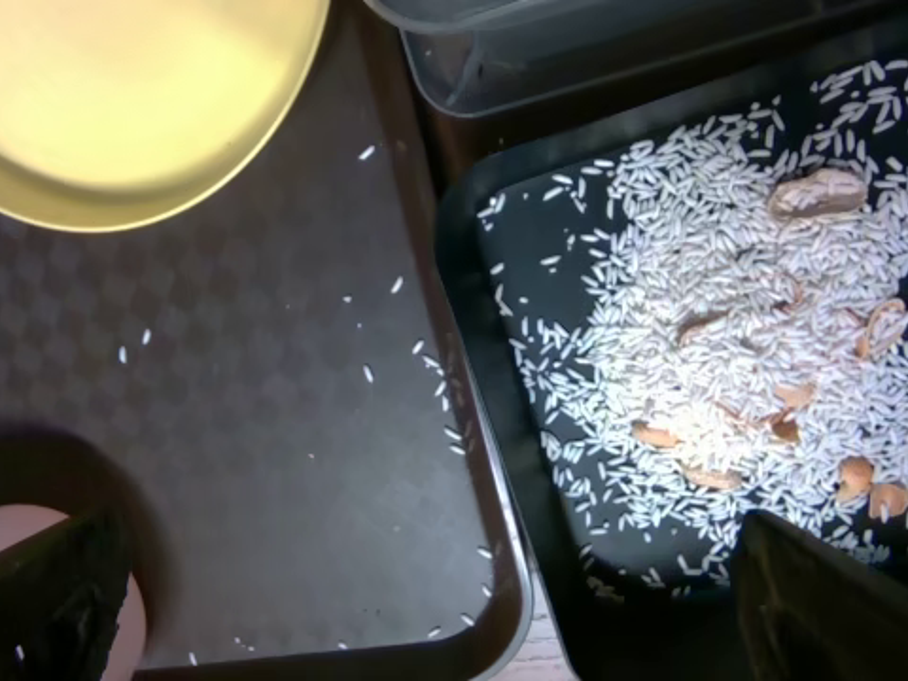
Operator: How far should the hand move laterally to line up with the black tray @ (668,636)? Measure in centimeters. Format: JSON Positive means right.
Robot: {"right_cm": 9.1}
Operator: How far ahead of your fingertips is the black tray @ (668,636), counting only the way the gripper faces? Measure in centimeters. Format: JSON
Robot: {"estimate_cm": 8.9}
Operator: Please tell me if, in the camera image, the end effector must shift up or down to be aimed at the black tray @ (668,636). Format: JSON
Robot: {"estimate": "down"}
